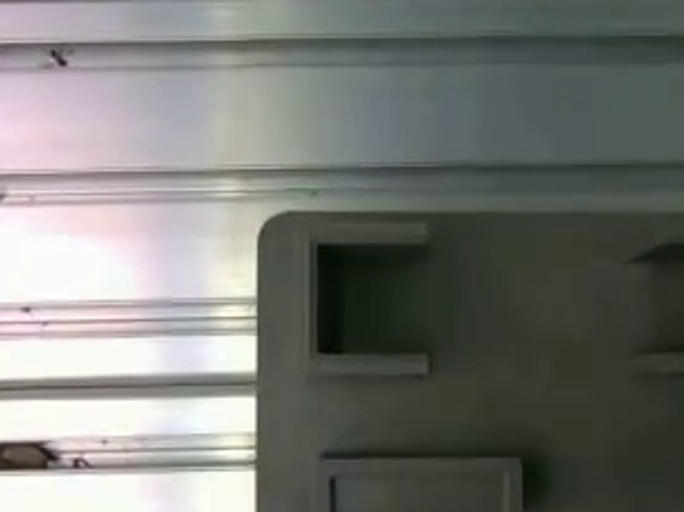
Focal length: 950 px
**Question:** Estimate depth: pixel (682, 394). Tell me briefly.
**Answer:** 26.9 centimeters or so.

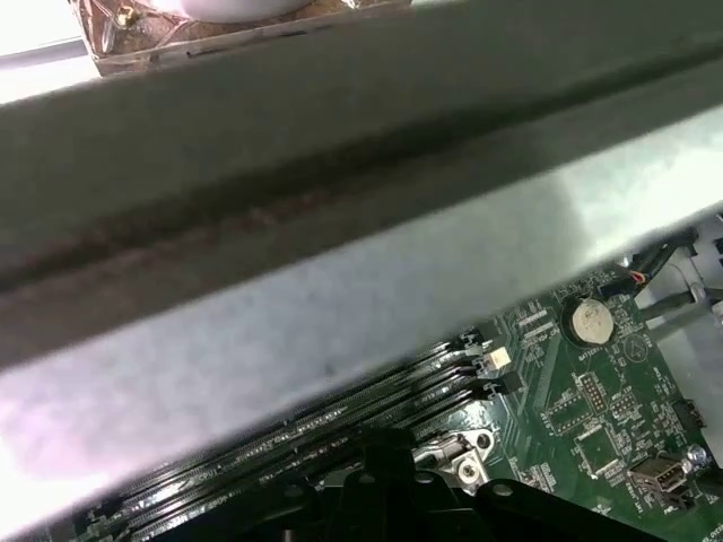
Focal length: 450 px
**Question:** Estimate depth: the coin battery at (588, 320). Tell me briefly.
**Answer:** 19.0 centimeters or so.

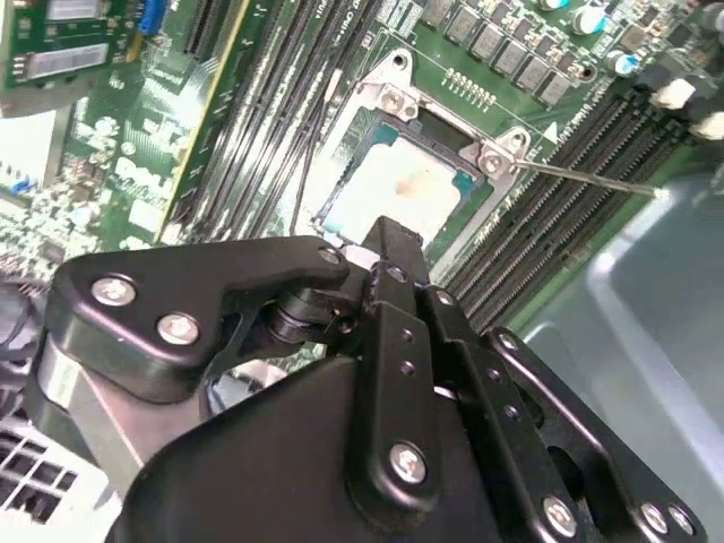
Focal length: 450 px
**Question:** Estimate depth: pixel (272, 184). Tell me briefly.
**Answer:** 19.4 centimeters or so.

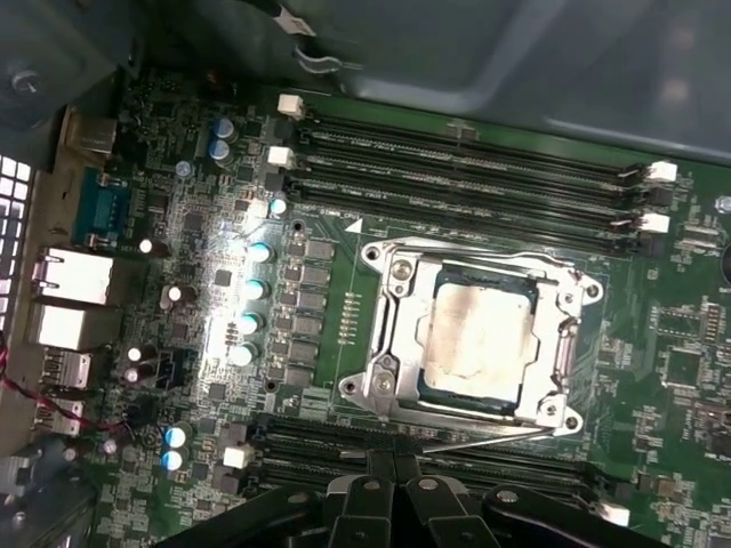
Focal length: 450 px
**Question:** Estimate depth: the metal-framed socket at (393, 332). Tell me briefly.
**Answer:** 18.4 centimeters or so.

